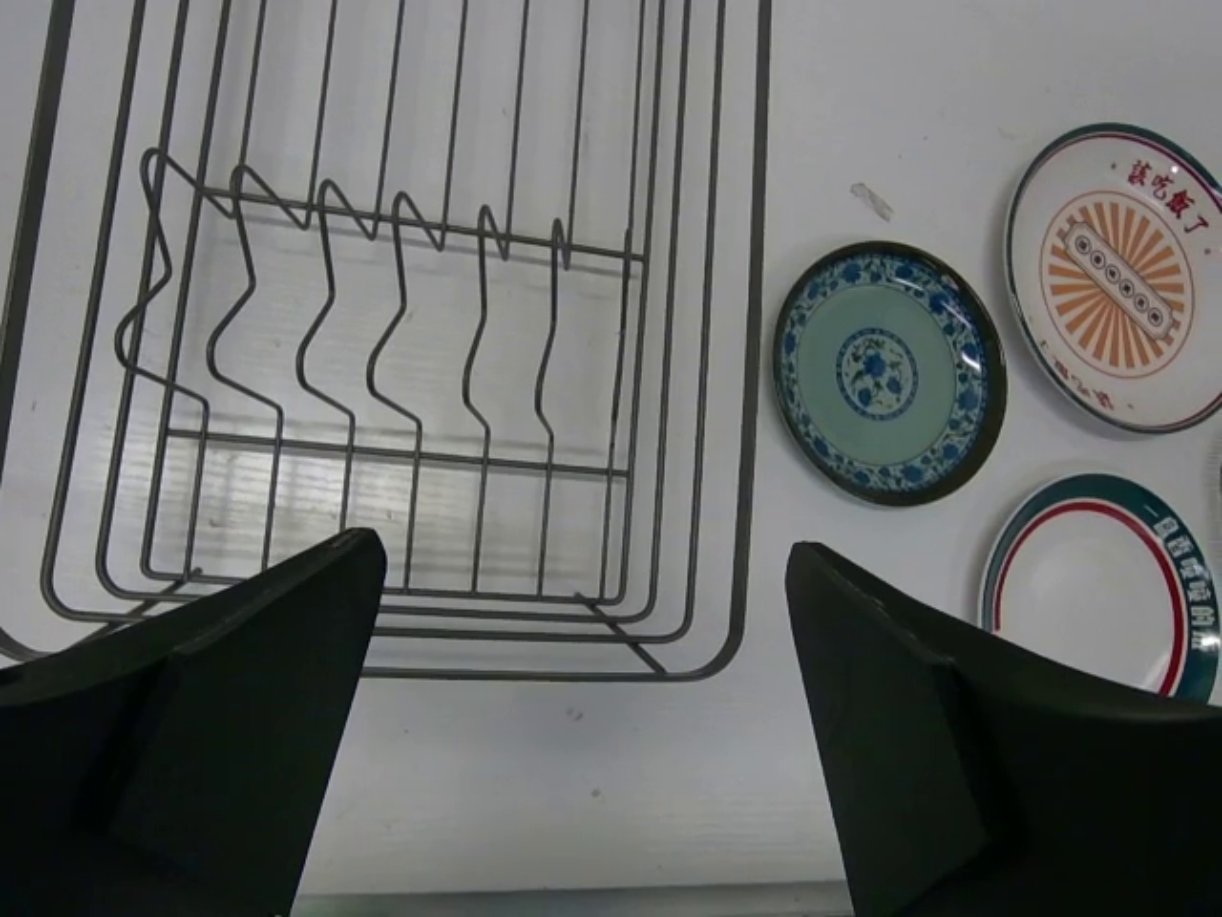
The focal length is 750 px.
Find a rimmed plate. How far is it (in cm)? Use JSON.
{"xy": [1114, 224], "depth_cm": 48.6}
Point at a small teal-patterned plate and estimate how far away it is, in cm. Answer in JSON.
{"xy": [888, 367], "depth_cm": 43.2}
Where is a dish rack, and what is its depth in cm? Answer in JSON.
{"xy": [422, 287], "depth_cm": 37.0}
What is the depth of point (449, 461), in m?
0.365
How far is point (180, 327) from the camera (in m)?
0.339
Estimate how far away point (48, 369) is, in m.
0.325
